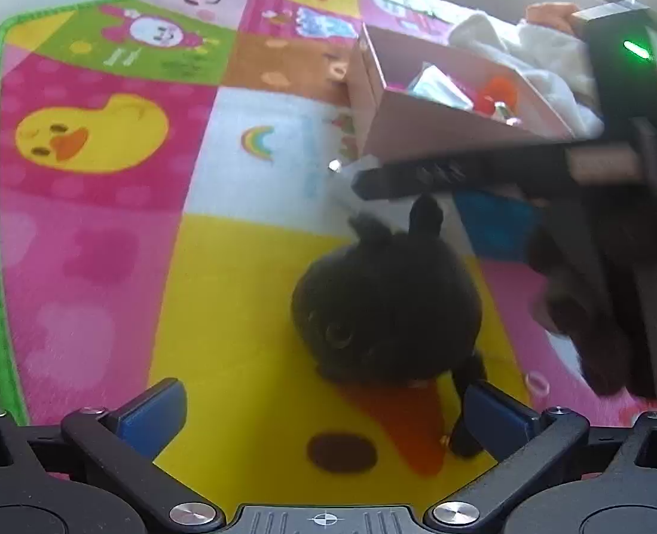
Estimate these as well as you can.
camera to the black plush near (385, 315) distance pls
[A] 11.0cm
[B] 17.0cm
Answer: [B] 17.0cm
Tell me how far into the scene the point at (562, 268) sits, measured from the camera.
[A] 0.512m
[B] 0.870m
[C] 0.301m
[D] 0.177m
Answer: [D] 0.177m
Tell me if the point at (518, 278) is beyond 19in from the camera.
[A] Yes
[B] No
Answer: [B] No
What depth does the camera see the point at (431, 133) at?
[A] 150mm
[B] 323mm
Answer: [B] 323mm
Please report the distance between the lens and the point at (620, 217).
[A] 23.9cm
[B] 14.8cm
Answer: [B] 14.8cm
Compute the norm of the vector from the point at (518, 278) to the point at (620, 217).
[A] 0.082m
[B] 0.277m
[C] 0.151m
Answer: [C] 0.151m
